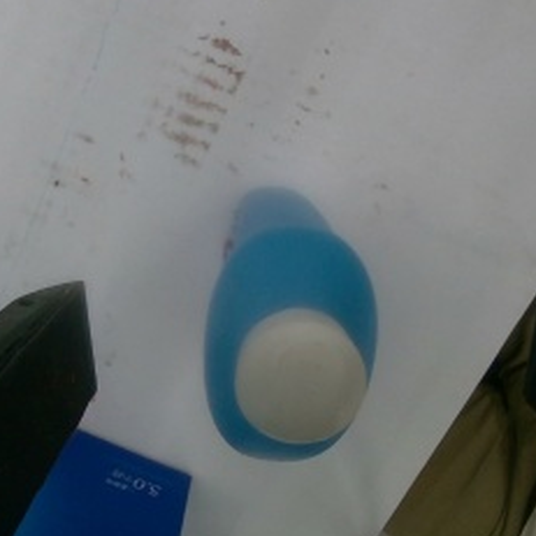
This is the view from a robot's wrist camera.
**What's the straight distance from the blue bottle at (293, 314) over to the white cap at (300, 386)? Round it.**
2 centimetres

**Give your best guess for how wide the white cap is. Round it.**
3 centimetres

